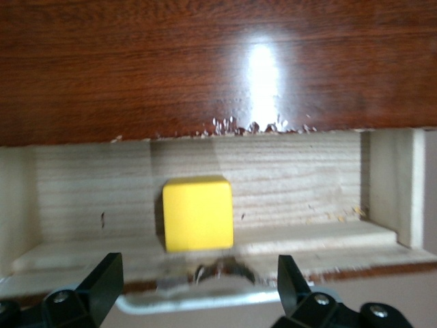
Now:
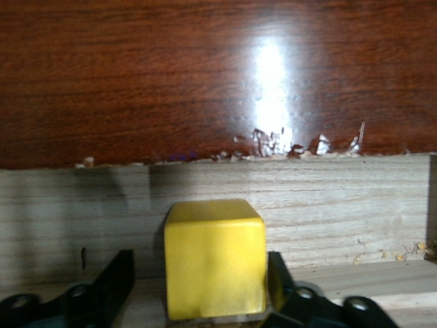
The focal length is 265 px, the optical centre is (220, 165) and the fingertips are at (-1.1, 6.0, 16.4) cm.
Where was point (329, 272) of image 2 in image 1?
[286, 229]
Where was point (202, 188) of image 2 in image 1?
[190, 167]
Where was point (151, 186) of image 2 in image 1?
[152, 165]
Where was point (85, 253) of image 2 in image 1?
[104, 216]
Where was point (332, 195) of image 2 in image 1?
[288, 172]
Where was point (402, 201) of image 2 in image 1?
[341, 176]
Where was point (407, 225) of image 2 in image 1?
[346, 194]
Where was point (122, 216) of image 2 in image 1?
[131, 188]
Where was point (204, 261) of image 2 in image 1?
[190, 211]
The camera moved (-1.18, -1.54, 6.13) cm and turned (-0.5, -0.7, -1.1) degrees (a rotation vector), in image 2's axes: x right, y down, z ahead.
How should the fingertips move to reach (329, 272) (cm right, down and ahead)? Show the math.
Match in image 1: (286, 229)
Lens distortion: small
Corrected for the turn = (286, 229) rotated by (0.5, 0.7, 1.1) degrees = (288, 228)
Shift in y = 228 - 272 = -44 px
Pixels from centre = 228 - 165 = 63 px
Depth = (focal length * move down - pixels from centre * move ahead) / shift = (265 * (-1.54) - 63 * 6.13) / (-44) = (-408.1 - 386.19) / (-44) = -794.29 / (-44) = 18.1 cm
Right of the camera: about 7.5 cm
Down from the camera: about 7.4 cm
From the fingertips = (right, down, depth) - fingertips = (7.5, 7.4, 18.1) - (-1.1, 6.0, 16.4) = (8.6, 1.4, 1.7) cm
Would closing now pinch that exact spot? no
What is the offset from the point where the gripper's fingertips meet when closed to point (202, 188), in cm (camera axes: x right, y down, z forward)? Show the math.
Match in image 1: (190, 167)
Lens distortion: small
Corrected for the turn = (190, 167) rotated by (0.5, 0.7, 1.1) degrees = (193, 164)
Shift in y = 164 - 188 = -24 px
Pixels from centre = 164 - 165 = -1 px
Depth = (focal length * move down - pixels from centre * move ahead) / shift = (265 * (-1.54) - (-1) * 6.13) / (-24) = (-408.1 - (-6.13)) / (-24) = -401.97 / (-24) = 16.7 cm
Right of the camera = (x - centre x) * depth / focal length = (202 - 220) * 16.7 / 265 = -1.1 cm
Down from the camera = (y - centre y) * depth / focal length = (188 - 165) * 16.7 / 265 = 1.4 cm
From the fingertips = (right, down, depth) - fingertips = (-1.1, 1.4, 16.7) - (-1.1, 6.0, 16.4) = (0.0, -4.6, 0.3) cm
Would closing now pinch that exact spot? no
